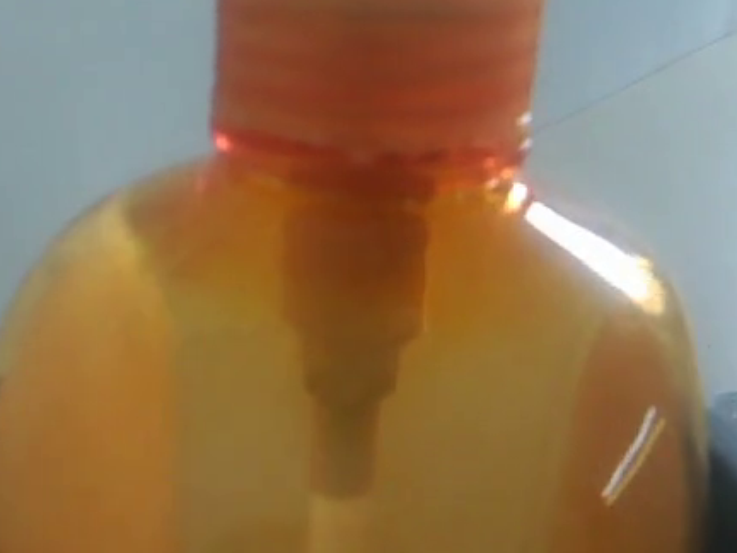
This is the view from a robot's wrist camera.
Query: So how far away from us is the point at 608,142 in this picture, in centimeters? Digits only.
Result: 75.6
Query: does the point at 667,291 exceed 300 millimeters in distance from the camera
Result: yep
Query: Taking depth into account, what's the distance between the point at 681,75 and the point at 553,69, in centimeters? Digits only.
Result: 29.8
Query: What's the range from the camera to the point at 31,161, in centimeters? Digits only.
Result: 31.4
